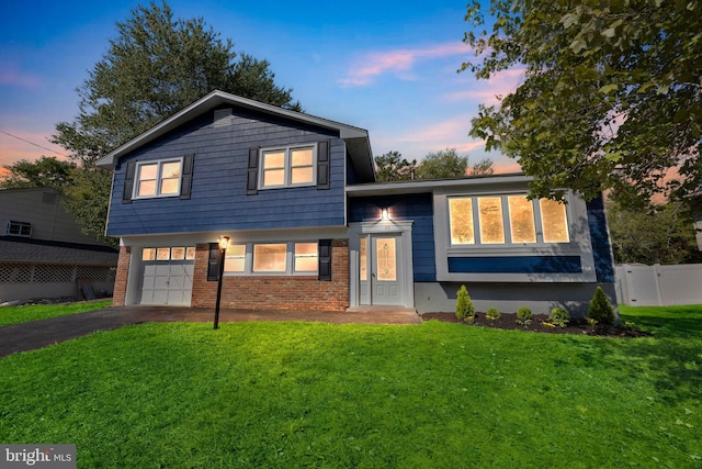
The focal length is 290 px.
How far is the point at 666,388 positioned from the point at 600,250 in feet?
16.2

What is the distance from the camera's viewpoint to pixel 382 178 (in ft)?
93.0

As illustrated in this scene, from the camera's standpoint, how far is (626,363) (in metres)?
4.86

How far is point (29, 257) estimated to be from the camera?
15.4 m

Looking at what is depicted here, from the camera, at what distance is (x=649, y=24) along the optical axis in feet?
10.2

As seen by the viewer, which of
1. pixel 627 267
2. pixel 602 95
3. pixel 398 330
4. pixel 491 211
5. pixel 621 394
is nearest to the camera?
pixel 621 394

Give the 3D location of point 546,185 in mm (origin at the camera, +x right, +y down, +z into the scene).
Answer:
(3726, -939, 5457)

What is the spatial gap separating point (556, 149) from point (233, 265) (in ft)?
32.1

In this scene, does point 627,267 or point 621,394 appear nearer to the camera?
point 621,394

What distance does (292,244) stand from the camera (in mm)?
9938

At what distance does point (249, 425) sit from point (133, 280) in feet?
35.5

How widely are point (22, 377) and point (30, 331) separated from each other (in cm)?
396

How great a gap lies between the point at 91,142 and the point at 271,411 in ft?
76.8

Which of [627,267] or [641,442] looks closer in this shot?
[641,442]

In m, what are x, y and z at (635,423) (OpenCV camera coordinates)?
(3.23, 2.14, 3.25)

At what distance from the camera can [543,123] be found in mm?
4086

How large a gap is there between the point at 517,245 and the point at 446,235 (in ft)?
6.34

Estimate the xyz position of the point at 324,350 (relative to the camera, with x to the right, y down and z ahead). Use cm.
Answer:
(-49, 211, 521)

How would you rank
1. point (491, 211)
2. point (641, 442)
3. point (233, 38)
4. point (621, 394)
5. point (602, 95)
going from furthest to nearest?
point (233, 38)
point (491, 211)
point (602, 95)
point (621, 394)
point (641, 442)

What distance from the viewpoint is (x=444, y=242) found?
8672 mm

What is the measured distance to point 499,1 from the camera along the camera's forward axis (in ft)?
18.8

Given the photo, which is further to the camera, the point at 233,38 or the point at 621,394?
the point at 233,38

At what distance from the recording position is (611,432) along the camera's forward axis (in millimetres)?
3096
